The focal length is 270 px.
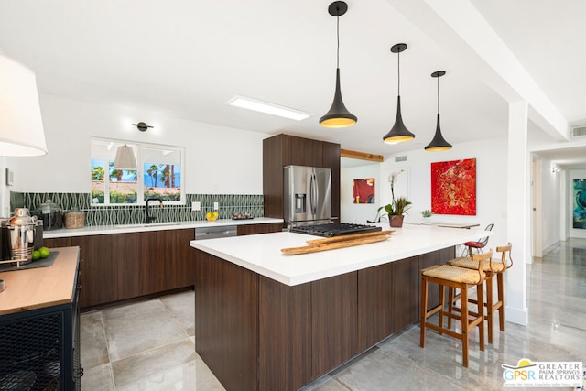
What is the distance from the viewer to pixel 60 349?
1.03 m

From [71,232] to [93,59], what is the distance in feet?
5.87

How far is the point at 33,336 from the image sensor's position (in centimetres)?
101

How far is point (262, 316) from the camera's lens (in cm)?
150

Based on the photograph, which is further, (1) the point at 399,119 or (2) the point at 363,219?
(2) the point at 363,219

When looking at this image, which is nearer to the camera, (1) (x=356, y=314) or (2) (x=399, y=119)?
(1) (x=356, y=314)

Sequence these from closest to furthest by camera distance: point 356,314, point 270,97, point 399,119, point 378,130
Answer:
point 356,314
point 399,119
point 270,97
point 378,130

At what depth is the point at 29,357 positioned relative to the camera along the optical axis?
1.03 metres

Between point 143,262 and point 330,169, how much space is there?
3681 millimetres

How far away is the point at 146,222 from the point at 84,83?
1843 millimetres

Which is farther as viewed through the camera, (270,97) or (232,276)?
(270,97)

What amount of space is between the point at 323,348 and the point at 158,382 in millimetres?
1187

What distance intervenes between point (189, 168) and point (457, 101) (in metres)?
3.95

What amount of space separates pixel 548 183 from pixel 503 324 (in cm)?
646

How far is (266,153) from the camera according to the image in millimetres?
5168

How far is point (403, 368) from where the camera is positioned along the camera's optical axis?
2035mm

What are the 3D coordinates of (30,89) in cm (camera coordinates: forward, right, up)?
(103, -100, 40)

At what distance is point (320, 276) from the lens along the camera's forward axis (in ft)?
4.33

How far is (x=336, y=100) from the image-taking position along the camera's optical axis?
211 centimetres

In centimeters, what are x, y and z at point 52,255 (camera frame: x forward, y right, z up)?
(183, -162, -40)

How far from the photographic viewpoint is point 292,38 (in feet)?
7.01

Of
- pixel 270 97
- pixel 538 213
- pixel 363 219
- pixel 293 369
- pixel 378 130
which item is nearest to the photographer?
pixel 293 369

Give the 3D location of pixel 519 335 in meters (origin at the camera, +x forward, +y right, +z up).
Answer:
(2.53, 2.11, -1.30)
